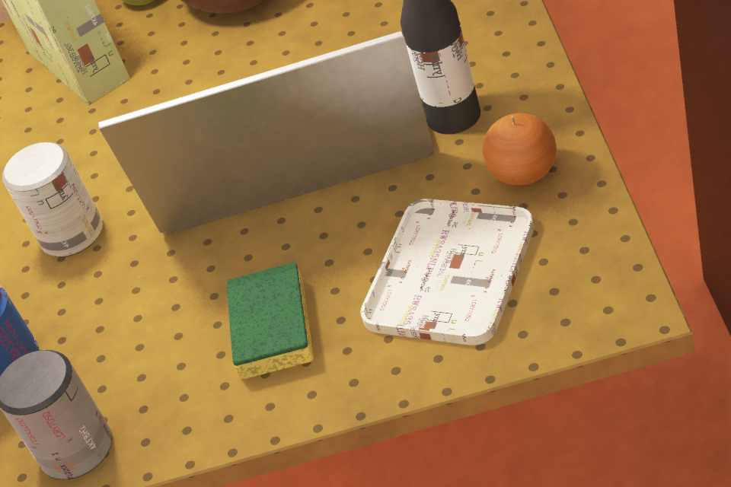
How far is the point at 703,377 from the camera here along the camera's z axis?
2.388m

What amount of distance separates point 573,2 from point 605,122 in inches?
16.24

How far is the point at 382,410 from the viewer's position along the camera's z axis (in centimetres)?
131.5

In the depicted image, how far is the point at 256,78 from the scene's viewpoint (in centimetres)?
138.2

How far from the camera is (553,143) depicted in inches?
56.95

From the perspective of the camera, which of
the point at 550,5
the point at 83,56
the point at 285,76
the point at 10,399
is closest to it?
the point at 10,399

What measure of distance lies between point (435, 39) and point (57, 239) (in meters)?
0.460

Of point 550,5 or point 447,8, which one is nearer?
point 447,8

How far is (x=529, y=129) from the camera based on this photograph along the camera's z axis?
4.699ft

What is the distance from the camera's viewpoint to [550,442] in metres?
2.370

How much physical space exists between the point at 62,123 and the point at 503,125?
1.934ft

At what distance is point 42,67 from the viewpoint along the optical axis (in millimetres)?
1834

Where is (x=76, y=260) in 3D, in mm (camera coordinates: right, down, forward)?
(-315, 19, 1560)

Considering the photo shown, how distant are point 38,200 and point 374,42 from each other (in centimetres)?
40.2

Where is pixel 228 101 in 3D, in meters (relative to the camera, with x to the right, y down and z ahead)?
(-0.134, -0.139, 1.397)

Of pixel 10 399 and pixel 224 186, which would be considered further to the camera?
pixel 224 186

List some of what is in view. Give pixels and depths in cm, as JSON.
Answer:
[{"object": "can", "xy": [54, 414], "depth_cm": 128.1}, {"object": "laptop", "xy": [273, 135], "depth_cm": 145.3}]

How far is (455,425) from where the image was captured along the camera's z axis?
2.440 meters
